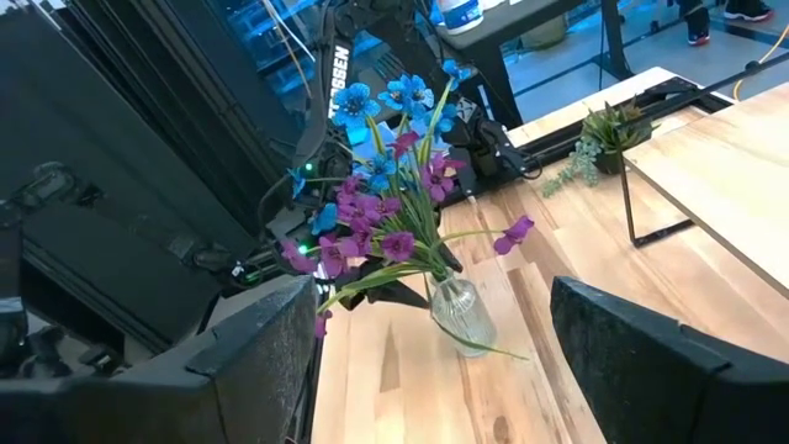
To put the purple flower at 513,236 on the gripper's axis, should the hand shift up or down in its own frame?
Down

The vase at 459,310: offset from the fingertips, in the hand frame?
5.5 cm right, 20.3 cm down, 30.4 cm forward

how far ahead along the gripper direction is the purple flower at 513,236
About 17.3 cm

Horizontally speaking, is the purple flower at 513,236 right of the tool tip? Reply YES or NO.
YES

